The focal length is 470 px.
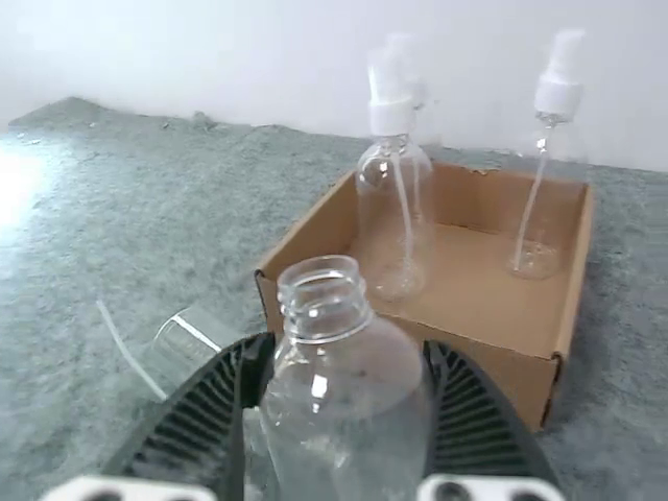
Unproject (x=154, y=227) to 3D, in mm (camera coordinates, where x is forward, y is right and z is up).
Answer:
(390, -145, 17)

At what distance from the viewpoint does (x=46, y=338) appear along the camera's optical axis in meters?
0.312

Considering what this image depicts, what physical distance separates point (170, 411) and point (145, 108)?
0.589 m

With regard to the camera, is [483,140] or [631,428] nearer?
[631,428]

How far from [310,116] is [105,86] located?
0.308 meters

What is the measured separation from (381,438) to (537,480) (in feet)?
0.133

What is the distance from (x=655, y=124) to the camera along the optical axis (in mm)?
360

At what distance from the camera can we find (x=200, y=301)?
319mm

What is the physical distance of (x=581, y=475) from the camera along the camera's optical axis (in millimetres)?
196

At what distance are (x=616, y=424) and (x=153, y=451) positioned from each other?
206 millimetres

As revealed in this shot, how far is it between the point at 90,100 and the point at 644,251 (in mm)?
660

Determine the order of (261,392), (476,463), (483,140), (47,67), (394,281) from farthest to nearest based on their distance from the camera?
(47,67) → (483,140) → (394,281) → (261,392) → (476,463)

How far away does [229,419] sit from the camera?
0.311 feet

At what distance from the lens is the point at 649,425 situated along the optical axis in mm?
206

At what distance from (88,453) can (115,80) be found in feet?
1.662

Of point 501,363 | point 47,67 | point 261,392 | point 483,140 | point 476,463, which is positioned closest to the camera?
point 476,463

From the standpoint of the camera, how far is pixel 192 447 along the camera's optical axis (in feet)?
0.282

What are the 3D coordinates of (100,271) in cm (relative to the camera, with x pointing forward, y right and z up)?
(35.8, -17.3, -1.8)

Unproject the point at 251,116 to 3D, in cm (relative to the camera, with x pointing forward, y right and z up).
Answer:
(53.0, -8.9, 14.8)

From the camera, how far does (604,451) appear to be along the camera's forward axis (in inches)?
7.92

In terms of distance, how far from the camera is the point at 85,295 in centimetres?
34.0

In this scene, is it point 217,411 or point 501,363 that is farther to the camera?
point 501,363

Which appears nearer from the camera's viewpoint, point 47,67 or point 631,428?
point 631,428
